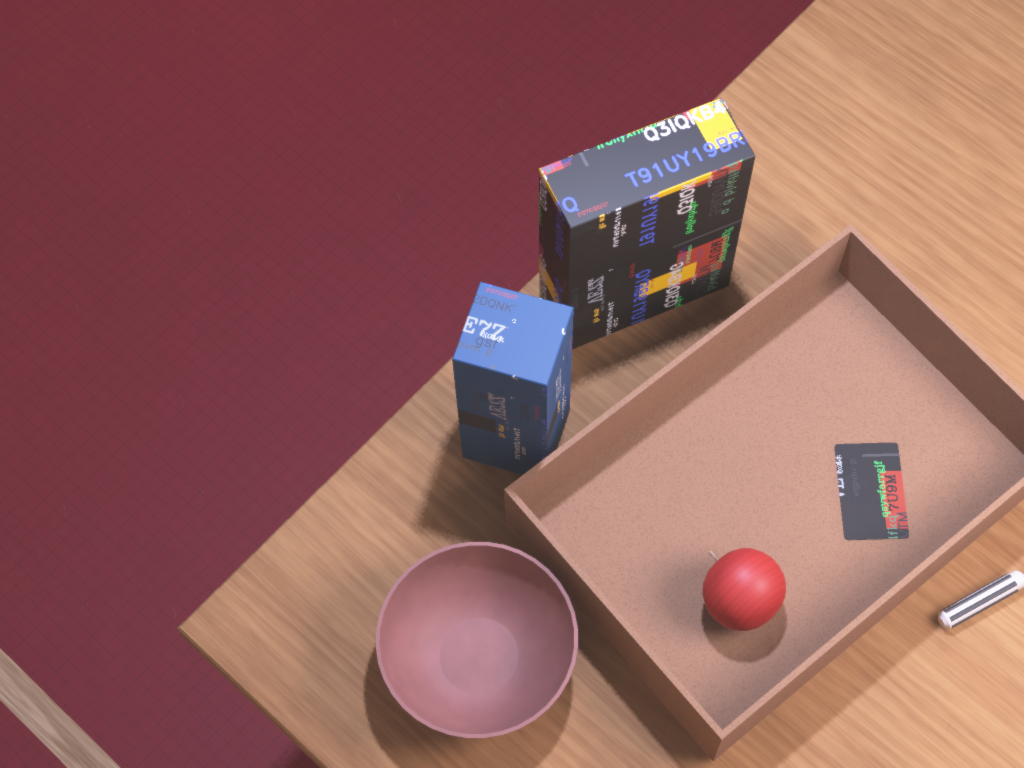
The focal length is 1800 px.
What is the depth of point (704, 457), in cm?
152.5
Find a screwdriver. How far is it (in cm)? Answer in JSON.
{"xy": [981, 599], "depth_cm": 145.6}
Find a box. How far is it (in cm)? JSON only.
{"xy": [643, 220], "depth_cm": 140.9}
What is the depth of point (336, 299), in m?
2.294
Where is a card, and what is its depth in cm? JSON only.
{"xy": [871, 491], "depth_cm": 150.9}
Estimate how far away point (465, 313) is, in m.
2.283
